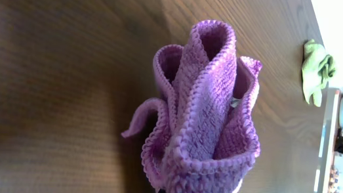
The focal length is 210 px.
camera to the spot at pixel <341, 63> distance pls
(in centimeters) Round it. 83 centimeters
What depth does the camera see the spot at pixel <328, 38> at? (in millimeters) 704 millimeters
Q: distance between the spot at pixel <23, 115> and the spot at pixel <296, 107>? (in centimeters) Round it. 54 centimeters
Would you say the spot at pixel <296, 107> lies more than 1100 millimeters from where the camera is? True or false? false
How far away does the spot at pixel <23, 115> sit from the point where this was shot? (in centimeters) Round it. 11 centimeters
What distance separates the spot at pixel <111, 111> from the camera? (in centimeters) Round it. 15 centimeters
